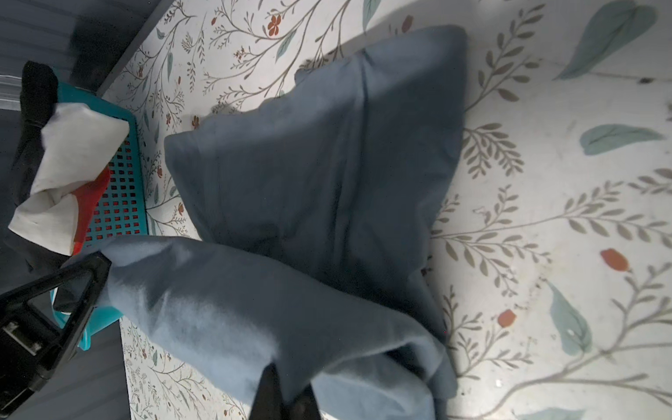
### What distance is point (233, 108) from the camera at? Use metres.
0.284 metres or so.

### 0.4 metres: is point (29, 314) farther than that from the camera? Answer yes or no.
No.

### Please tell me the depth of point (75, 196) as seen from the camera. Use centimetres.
Somewhere near 30.7 centimetres.

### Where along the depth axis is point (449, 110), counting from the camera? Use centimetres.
Roughly 17.4 centimetres.

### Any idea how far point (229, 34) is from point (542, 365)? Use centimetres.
Close to 33.0 centimetres.

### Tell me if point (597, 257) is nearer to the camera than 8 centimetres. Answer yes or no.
No.

